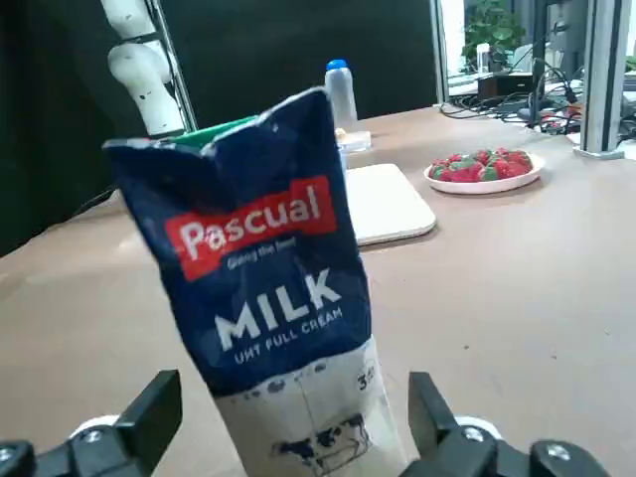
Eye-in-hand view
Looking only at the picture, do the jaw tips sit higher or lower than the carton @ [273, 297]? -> lower
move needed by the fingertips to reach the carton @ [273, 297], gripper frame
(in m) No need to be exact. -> left by 0.01 meters, then up by 0.04 meters, then back by 0.02 meters
